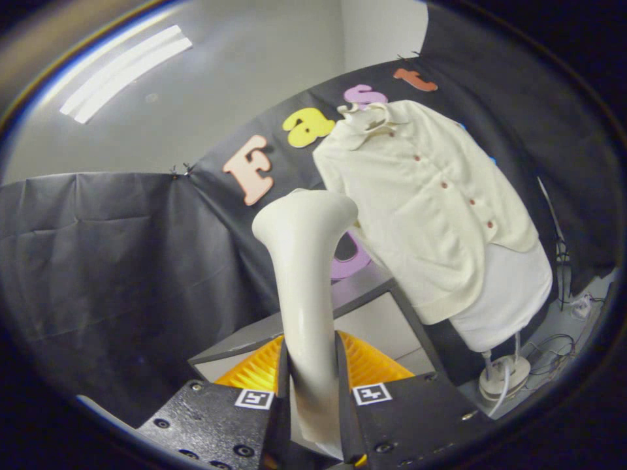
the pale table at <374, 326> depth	291 mm.
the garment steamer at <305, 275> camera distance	133 mm.
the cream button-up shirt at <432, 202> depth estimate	419 mm.
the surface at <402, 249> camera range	417 mm.
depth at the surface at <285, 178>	892 mm.
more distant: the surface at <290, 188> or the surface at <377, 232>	The surface at <290, 188>.
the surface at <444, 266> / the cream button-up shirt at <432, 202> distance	164 mm.
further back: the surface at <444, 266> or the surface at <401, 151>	The surface at <401, 151>.
